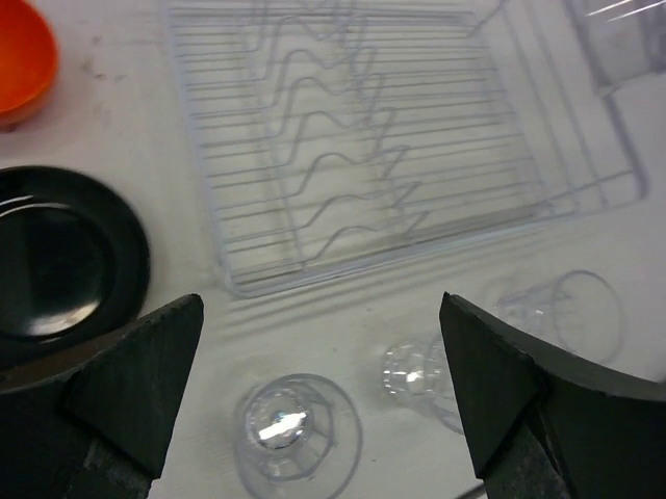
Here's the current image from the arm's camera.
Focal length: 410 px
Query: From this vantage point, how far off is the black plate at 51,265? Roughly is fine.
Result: It's 29 cm away.
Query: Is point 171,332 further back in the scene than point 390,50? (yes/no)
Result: No
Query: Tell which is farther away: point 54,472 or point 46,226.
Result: Point 46,226 lies farther out.
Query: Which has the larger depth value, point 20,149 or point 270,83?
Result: Point 270,83, I'd say.
